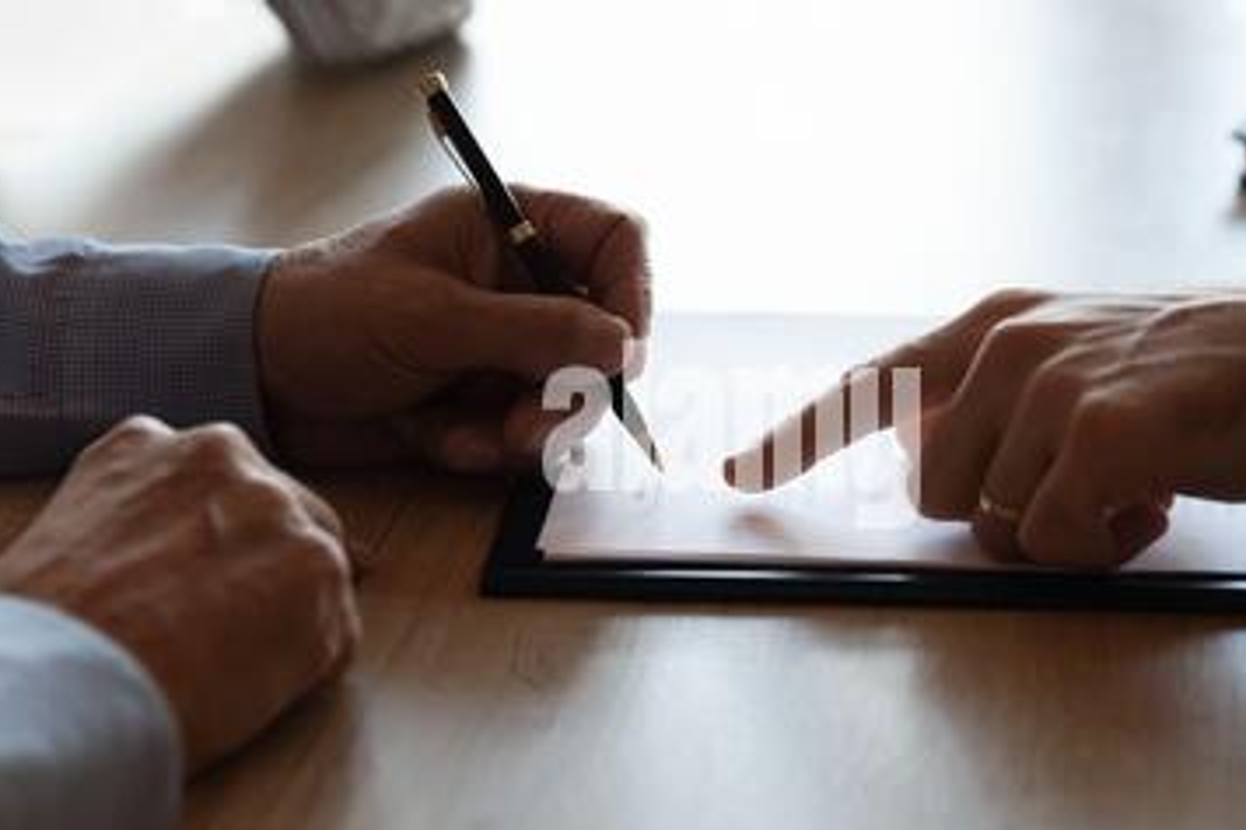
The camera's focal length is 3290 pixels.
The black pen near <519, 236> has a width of 0.010 m.
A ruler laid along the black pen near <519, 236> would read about 0.149 m.
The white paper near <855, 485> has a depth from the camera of 1.059 m.
